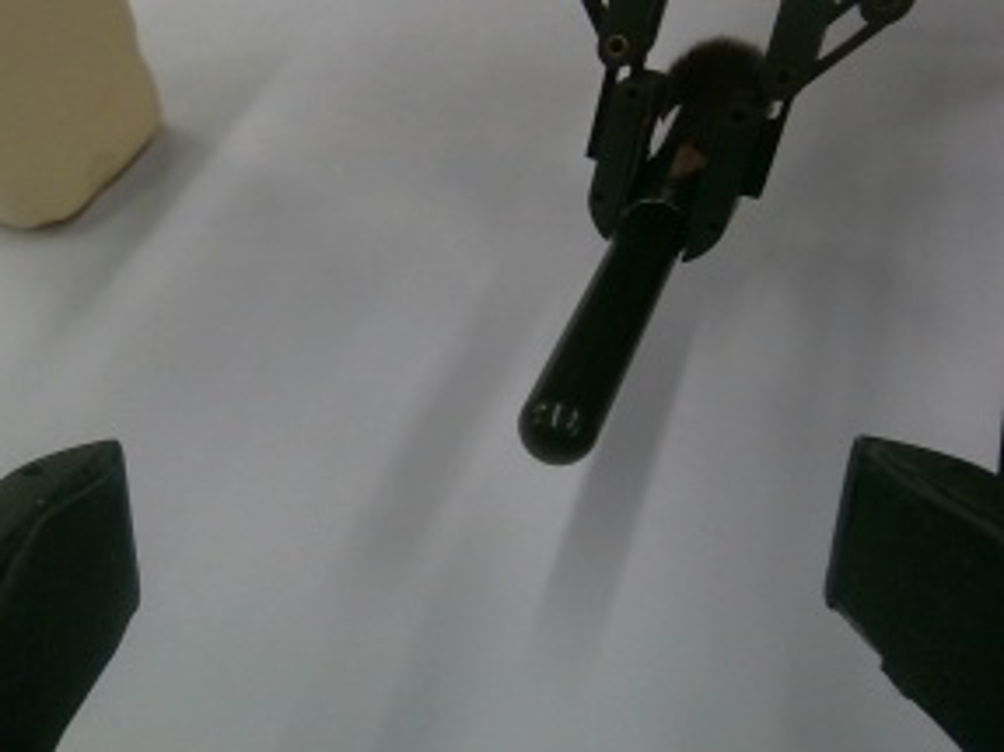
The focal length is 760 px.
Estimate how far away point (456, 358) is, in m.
0.24
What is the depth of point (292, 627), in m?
0.20
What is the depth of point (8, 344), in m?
0.25
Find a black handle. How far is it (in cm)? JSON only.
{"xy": [575, 393], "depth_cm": 15.4}
